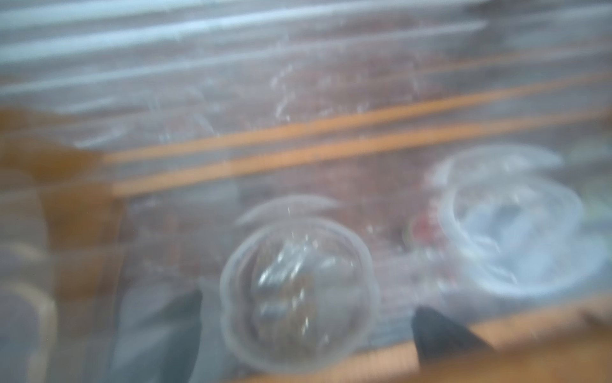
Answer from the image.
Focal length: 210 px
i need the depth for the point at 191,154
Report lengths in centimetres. In this image, the depth of the point at 191,154 is roughly 20.5 centimetres.
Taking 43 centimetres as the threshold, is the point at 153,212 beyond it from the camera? No.
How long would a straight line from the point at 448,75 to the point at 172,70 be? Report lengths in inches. The point at 448,75 and the point at 172,70 sit about 12.2 inches from each other.
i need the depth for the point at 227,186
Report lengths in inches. The point at 227,186 lies at roughly 7.6 inches from the camera.
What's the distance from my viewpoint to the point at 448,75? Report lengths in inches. Looking through the camera, the point at 448,75 is about 9.3 inches away.
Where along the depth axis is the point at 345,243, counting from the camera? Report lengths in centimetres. The range from the camera to the point at 345,243 is 17.7 centimetres.
